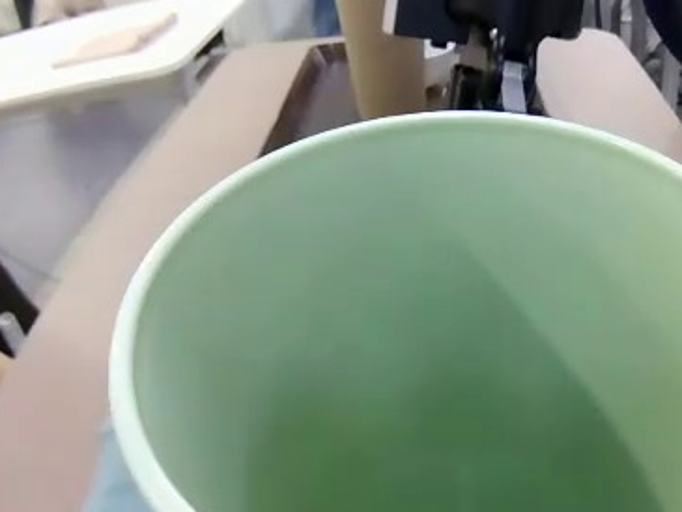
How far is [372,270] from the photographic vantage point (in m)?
0.130

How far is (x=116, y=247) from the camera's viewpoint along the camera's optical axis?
1.971 feet

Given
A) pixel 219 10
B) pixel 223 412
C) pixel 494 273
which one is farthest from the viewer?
pixel 219 10

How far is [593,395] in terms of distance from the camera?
129mm

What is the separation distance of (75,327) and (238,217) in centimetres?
45.0

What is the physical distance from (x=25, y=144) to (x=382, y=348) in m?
3.620

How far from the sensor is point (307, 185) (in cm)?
11.8

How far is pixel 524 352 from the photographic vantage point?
0.446 feet

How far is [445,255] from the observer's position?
5.14 inches

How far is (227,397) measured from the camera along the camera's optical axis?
0.369 ft

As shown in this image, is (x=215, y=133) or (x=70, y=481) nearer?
(x=70, y=481)

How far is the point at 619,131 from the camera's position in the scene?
671mm

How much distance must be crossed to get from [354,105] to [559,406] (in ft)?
2.236

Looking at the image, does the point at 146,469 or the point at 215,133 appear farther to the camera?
the point at 215,133

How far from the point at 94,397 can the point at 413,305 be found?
0.372 metres

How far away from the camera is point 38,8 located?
3.484 metres

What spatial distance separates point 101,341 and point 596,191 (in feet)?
1.476

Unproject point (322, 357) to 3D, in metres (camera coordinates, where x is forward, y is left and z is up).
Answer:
(0.133, 0.004, -0.020)

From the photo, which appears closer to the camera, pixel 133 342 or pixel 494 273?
pixel 133 342

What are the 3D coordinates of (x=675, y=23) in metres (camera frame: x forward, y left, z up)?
(0.299, -0.163, 0.120)

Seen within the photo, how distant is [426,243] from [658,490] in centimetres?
6.6

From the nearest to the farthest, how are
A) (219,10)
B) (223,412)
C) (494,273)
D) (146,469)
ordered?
(146,469)
(223,412)
(494,273)
(219,10)

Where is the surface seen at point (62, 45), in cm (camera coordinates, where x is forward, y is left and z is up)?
(138.3, 62.3, 46.7)
